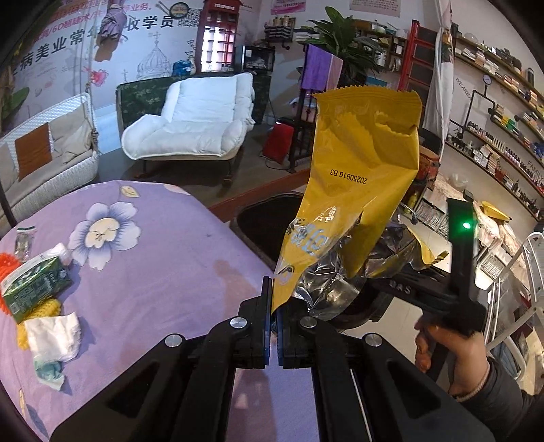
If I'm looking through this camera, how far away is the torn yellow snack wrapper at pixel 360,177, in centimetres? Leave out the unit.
8.3
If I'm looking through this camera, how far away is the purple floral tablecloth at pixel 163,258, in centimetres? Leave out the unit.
23.7
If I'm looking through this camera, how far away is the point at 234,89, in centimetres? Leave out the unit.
148.2
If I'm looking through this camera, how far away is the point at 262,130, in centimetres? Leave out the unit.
244.6
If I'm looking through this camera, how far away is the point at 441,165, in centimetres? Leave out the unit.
145.0
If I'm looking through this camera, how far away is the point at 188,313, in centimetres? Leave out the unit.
18.9
